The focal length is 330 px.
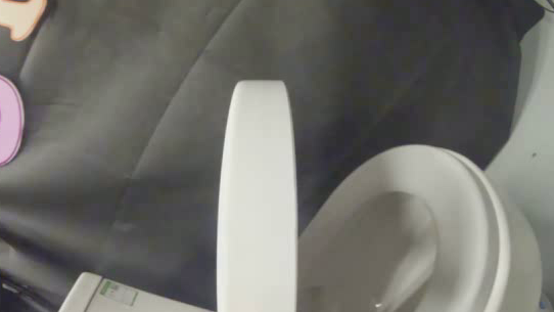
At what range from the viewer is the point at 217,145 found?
691 mm

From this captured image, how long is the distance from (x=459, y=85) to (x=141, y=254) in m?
0.90

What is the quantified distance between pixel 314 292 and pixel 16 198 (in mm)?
804

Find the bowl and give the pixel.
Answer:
[432, 294]

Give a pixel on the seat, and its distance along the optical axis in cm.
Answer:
[479,253], 20.2 cm

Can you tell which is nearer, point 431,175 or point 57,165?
point 431,175

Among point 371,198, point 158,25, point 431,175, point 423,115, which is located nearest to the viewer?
point 431,175

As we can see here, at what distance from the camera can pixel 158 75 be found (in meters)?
0.63

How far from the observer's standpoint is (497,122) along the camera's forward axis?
2.259 ft

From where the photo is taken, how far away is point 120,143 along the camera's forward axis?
67.6 centimetres

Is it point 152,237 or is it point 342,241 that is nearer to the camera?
point 342,241

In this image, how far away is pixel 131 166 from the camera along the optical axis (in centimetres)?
69.4

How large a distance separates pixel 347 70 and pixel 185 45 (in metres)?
0.32

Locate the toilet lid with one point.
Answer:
[256,223]

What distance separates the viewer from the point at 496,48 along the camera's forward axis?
64.2 centimetres

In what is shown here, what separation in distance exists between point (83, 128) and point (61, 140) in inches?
2.76

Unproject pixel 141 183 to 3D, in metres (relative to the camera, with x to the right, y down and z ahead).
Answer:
(-0.304, 0.060, 0.711)

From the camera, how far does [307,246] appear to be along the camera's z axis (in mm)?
446

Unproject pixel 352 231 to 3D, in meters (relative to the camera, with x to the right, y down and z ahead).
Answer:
(0.096, 0.109, 0.410)

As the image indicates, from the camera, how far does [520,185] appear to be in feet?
1.98
